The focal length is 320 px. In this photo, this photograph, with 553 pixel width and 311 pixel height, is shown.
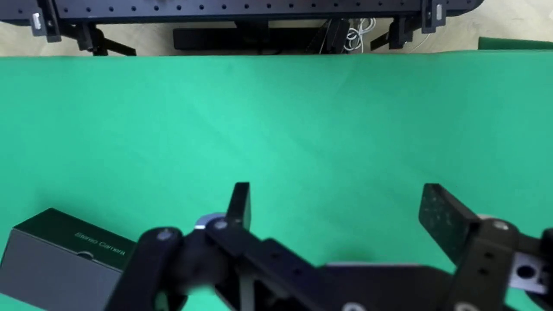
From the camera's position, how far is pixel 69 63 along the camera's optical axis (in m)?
0.438

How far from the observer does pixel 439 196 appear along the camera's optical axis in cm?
14.2

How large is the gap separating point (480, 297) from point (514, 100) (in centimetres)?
50.1

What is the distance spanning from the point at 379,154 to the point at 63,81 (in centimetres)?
46.3

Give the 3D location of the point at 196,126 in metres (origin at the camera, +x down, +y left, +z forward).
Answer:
(-0.045, 0.118, 0.460)

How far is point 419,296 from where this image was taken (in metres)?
0.084

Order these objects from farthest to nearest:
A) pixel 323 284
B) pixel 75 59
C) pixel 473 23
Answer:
pixel 473 23 → pixel 75 59 → pixel 323 284

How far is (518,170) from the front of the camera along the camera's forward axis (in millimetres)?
483

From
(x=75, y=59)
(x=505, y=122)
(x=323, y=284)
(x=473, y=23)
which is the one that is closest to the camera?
(x=323, y=284)

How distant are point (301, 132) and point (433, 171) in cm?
20.9

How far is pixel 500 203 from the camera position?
49.3 centimetres

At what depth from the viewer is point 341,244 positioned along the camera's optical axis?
0.504m

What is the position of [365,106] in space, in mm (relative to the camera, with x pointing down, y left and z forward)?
(-73, -127, 458)

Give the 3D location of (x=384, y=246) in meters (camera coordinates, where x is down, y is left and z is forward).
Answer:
(0.143, -0.169, 0.506)

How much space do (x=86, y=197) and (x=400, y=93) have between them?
48.9 cm

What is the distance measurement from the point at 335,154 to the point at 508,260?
385 millimetres

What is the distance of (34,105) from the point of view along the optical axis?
449 millimetres

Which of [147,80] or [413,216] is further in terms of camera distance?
[413,216]

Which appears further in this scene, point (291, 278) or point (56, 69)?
point (56, 69)

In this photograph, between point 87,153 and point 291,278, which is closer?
point 291,278

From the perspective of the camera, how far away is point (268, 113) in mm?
457

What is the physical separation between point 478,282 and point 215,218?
0.273 feet

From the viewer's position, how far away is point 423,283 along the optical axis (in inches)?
3.50
